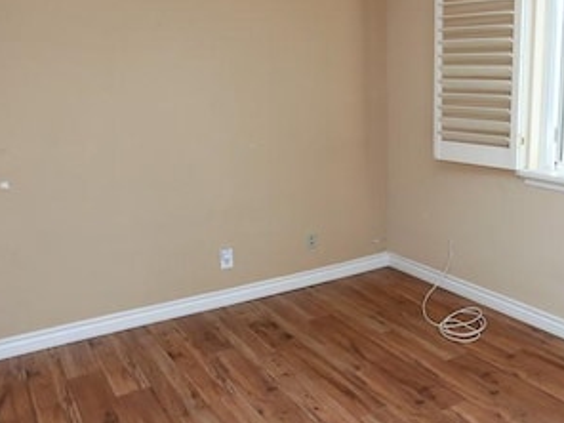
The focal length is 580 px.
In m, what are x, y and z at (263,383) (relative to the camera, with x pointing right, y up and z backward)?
(-0.07, -0.81, -2.82)

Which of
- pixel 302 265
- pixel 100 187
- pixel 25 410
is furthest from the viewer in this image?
pixel 302 265

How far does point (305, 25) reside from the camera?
3.67 meters

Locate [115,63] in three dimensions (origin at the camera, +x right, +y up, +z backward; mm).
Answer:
(-839, 770, -3229)

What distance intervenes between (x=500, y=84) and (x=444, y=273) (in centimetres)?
132

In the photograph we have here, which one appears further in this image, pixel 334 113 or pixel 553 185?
pixel 334 113

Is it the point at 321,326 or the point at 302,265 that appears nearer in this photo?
the point at 321,326

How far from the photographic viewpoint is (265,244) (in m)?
3.83

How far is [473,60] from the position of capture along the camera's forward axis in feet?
10.4

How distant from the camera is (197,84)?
11.3ft

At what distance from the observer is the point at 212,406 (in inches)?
105

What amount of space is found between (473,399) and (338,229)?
176 cm

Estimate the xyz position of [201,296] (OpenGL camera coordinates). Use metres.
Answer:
(-0.47, -0.51, -3.69)

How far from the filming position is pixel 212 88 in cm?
348

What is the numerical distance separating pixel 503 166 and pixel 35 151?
2428 mm

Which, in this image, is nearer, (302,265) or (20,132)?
(20,132)

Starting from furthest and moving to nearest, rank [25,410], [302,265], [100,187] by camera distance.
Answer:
[302,265], [100,187], [25,410]

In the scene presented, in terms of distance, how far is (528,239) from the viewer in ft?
10.1

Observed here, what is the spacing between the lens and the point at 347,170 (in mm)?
4002

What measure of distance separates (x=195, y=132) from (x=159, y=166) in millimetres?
281

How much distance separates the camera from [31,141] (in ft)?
10.3

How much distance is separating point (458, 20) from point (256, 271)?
199 cm

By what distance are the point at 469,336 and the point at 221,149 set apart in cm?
180
